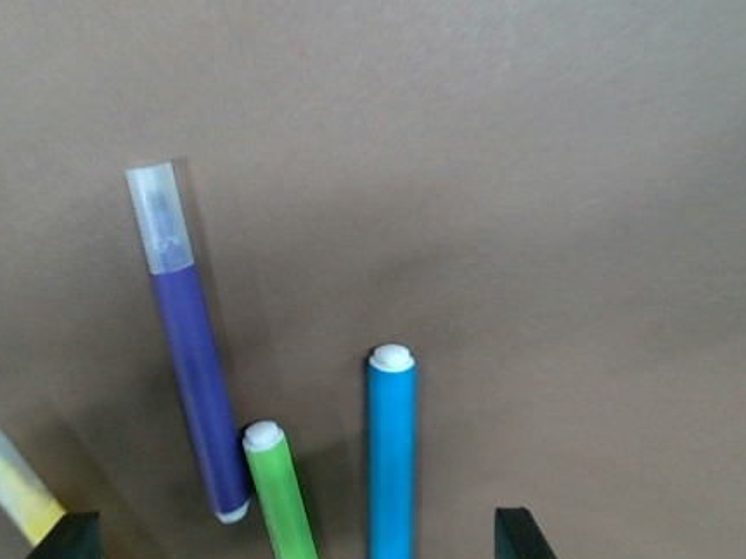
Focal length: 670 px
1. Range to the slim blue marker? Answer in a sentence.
It's roughly 24.2 cm from the lens.
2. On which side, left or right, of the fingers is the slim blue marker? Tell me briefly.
Right, I think.
